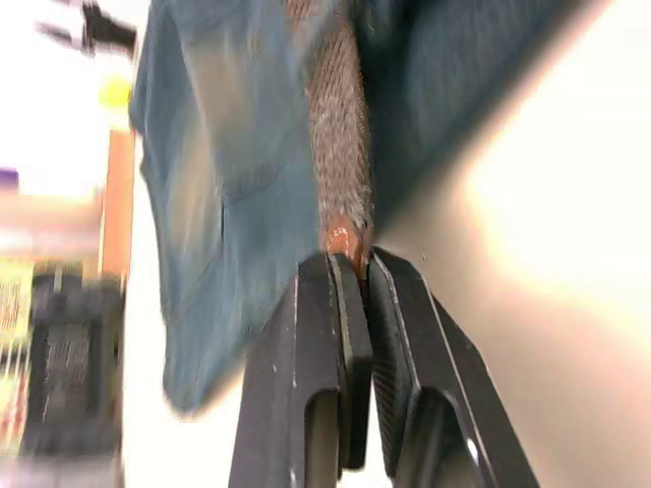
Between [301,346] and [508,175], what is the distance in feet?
0.201

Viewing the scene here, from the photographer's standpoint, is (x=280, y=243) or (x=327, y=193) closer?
(x=327, y=193)

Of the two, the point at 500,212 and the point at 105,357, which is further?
the point at 105,357

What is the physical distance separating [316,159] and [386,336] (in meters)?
0.049

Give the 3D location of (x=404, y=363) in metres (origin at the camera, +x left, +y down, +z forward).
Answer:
(-0.012, 0.018, 0.061)

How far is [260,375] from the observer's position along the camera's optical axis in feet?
0.201

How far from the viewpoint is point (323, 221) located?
9.3 centimetres

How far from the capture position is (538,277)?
84 mm

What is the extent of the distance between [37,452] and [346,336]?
650 millimetres

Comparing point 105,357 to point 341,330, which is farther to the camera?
point 105,357

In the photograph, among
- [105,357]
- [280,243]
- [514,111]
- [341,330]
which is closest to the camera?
[341,330]

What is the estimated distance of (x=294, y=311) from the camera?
67mm

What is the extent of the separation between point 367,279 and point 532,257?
1.42 inches

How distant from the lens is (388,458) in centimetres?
6.6

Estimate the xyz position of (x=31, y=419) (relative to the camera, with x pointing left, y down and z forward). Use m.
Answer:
(0.392, 0.235, 0.528)

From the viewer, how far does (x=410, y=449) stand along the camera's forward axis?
6.1cm

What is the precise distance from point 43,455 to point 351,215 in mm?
643

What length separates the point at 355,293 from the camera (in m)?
0.070

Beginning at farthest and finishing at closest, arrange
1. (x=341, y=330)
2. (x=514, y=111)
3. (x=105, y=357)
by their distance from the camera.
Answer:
(x=105, y=357) > (x=514, y=111) > (x=341, y=330)

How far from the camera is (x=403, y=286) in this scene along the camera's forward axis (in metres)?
0.073

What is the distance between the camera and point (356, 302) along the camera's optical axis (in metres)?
0.069

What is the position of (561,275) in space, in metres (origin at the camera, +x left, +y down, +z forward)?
(-0.048, 0.007, 0.081)
